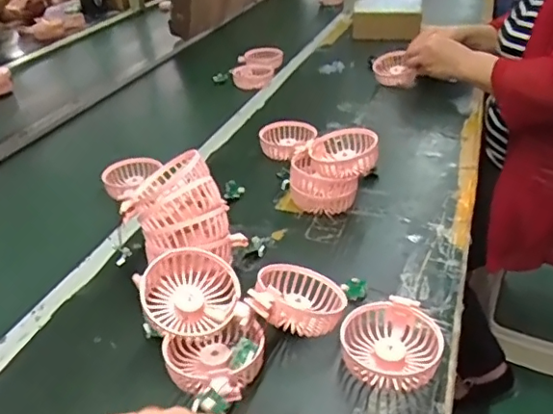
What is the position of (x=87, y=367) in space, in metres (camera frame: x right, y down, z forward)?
(-0.180, 0.153, 0.523)

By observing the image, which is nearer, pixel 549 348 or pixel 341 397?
pixel 341 397

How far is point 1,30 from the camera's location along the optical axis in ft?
6.140

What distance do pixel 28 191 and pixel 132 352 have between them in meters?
1.041

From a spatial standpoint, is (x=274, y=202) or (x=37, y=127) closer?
(x=274, y=202)

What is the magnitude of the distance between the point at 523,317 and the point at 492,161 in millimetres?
665

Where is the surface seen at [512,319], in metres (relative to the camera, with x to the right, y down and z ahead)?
(0.663, 0.316, 1.549)

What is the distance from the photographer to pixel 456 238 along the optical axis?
2.207ft

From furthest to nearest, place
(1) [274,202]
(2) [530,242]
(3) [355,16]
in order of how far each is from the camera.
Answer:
(3) [355,16], (2) [530,242], (1) [274,202]

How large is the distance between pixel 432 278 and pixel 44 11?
1.734 meters

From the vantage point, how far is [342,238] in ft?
2.242

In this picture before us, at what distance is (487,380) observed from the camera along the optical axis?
1234 millimetres

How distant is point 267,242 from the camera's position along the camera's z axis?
0.671 meters

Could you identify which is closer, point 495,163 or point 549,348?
point 495,163

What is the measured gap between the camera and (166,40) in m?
1.958

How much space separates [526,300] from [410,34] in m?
0.789

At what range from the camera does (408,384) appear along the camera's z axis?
19.10 inches

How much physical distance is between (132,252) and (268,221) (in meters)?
0.198

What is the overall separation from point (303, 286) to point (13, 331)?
30.6 cm

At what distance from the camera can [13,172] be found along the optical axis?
1386mm

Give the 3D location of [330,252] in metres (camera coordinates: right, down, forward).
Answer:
(0.065, 0.054, 0.653)

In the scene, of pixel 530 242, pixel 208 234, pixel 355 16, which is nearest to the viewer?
pixel 208 234

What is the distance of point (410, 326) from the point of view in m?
0.529
